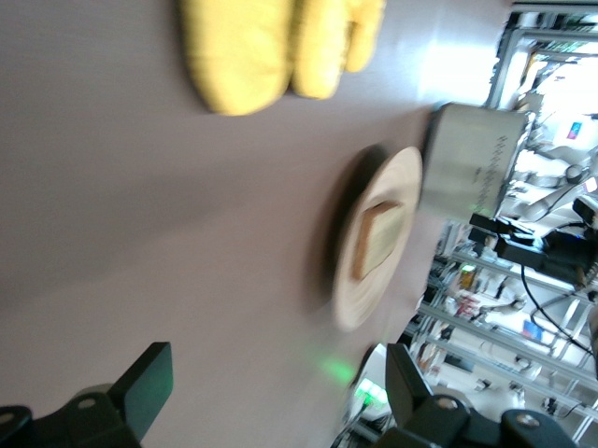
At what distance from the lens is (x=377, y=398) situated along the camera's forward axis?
3.052ft

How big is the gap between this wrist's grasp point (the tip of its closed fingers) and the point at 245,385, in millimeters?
286

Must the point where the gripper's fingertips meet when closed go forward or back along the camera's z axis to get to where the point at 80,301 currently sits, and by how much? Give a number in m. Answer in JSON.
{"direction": "forward", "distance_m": 0.043}

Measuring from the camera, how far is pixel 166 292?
0.27 metres

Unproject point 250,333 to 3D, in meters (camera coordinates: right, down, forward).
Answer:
(-0.055, 0.114, 0.390)

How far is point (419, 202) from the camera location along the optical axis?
817 millimetres

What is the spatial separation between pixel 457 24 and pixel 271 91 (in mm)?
641

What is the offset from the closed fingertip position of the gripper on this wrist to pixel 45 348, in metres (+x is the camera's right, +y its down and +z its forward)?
(-0.132, 0.005, 0.034)

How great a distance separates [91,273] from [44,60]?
0.11 meters

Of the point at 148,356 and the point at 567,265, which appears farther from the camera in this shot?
the point at 567,265

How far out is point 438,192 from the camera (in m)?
0.78

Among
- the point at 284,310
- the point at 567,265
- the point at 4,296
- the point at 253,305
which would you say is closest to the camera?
the point at 4,296

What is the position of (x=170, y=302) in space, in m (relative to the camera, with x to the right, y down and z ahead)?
(-0.099, 0.056, 0.271)

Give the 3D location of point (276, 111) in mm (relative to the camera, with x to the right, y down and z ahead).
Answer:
(-22, -99, 308)

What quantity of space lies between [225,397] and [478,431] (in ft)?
1.12

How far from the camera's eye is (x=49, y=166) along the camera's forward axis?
17.2 cm

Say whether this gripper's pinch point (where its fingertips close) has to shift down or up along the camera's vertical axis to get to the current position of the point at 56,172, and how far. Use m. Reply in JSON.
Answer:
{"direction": "up", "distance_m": 0.090}

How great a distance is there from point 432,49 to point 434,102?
152 millimetres

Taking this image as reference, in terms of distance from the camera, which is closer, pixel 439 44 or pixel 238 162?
pixel 238 162

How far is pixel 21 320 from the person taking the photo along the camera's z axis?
7.22 inches

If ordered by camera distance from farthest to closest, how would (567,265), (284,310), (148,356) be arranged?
(567,265), (284,310), (148,356)

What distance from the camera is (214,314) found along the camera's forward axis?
32.4 cm

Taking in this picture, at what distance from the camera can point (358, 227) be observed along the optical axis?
508 millimetres

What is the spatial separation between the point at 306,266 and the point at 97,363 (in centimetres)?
27.1

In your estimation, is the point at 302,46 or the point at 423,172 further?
the point at 423,172

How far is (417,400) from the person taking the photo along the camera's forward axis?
4.45 inches

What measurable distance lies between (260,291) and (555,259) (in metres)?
0.47
